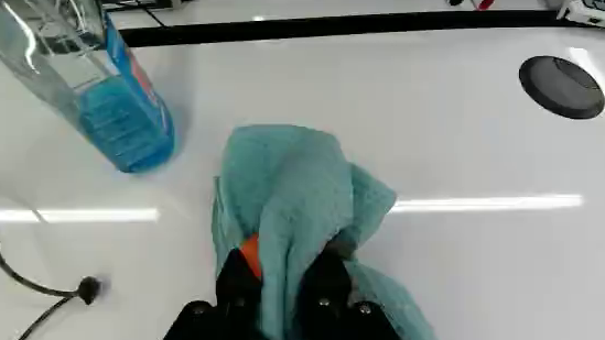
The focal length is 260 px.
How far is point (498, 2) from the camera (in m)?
0.326
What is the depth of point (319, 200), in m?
0.133
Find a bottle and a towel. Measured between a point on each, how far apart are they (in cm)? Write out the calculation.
Bottle: pixel (31, 7), depth: about 12.7 cm
Towel: pixel (288, 187), depth: about 13.6 cm
Difference in the image plane: about 15.7 cm
Depth difference = 13.6 - 12.7 = 0.9 cm
Straight-line distance = sqrt(difference in the image plane^2 + depth difference^2) = sqrt(15.7^2 + 0.9^2) = 15.7 cm
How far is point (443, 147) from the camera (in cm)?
24.8
